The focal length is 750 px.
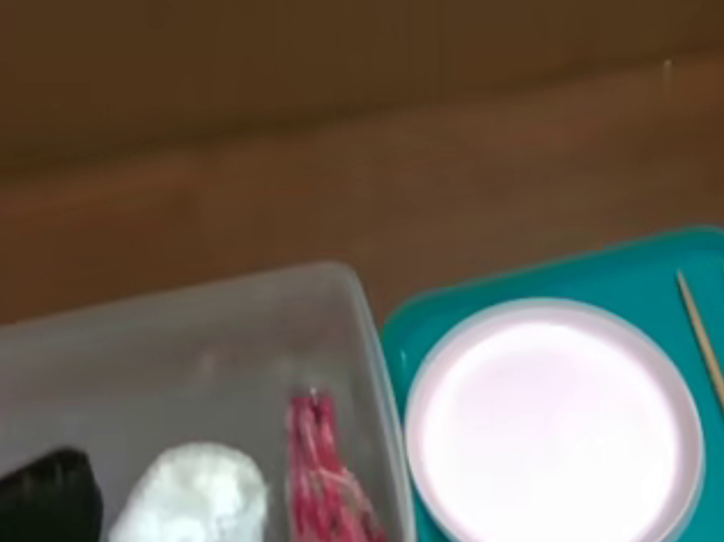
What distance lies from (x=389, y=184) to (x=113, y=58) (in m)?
0.238

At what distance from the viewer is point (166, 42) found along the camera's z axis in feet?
1.960

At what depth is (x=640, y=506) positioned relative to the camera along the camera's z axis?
445 millimetres

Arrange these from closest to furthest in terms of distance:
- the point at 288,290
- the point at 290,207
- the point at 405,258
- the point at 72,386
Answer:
the point at 288,290
the point at 72,386
the point at 405,258
the point at 290,207

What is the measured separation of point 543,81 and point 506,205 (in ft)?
0.528

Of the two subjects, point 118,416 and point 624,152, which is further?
point 624,152

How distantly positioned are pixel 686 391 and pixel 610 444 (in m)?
0.060

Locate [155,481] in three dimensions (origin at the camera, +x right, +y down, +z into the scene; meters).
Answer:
(-0.115, 0.118, 0.448)

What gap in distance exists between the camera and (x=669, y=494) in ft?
1.451

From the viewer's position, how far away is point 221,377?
1.698 ft

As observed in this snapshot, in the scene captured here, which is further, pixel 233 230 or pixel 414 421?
pixel 233 230

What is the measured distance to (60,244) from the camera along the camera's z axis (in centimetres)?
62.6

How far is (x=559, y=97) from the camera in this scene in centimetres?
67.5

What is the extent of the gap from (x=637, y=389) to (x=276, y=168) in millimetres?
349

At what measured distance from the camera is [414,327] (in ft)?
1.756

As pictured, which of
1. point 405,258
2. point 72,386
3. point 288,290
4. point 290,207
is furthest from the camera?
point 290,207

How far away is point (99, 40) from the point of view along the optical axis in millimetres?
589

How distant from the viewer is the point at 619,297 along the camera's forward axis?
537 mm

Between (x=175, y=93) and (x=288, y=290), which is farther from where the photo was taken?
(x=175, y=93)

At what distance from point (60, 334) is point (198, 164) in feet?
0.829

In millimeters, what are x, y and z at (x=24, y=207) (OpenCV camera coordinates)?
(-276, -54, 654)

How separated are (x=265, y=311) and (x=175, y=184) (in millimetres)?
238

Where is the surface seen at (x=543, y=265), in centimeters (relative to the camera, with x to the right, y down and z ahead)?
(13.5, -0.4, 54.3)
